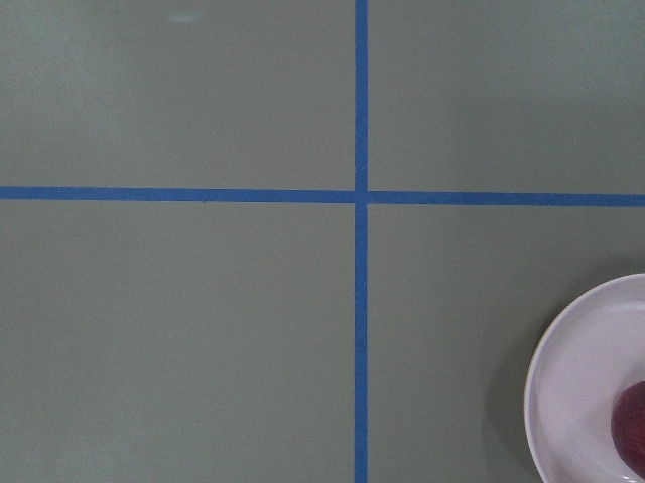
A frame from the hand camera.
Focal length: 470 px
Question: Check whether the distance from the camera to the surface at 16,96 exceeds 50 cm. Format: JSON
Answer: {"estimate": false}

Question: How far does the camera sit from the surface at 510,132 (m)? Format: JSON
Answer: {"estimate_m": 0.38}

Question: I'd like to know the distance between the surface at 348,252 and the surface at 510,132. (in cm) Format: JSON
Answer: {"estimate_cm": 16}

